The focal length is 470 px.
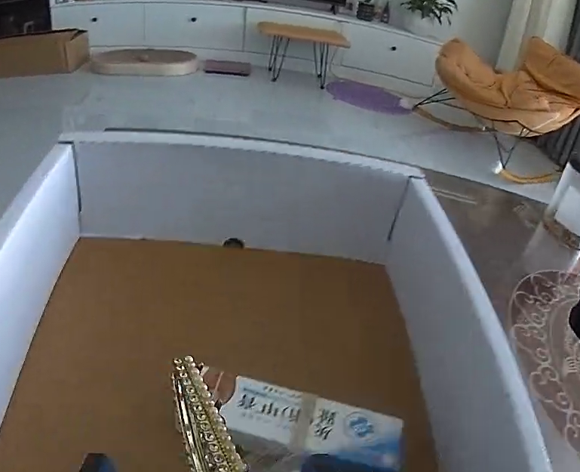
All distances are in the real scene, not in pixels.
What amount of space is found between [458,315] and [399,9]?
2966mm

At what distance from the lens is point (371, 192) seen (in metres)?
0.389

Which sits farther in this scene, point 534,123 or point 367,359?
point 534,123

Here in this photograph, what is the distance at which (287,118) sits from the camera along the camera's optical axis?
6.995 ft

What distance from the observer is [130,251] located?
383 millimetres

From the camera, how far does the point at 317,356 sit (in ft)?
1.060

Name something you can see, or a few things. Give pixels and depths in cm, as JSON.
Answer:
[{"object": "white-walled cardboard box", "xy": [462, 276], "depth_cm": 28.9}, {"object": "blue-and-white packet", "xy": [320, 423], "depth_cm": 24.2}]

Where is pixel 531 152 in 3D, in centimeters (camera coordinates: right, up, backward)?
(150.1, 58.9, -258.0)

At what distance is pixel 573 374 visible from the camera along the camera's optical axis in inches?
15.37

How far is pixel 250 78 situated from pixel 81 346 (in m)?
2.478

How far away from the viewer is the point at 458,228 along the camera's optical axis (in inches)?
21.79

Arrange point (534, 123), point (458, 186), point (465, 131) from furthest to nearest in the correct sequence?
point (465, 131) → point (534, 123) → point (458, 186)

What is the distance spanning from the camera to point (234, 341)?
320mm

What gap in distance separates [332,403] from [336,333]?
0.095 metres

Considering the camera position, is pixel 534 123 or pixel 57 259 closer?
pixel 57 259

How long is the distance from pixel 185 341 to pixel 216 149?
15.5cm

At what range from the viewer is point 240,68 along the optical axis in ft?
8.723

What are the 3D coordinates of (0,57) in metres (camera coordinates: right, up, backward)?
(-1.611, 1.172, -2.233)
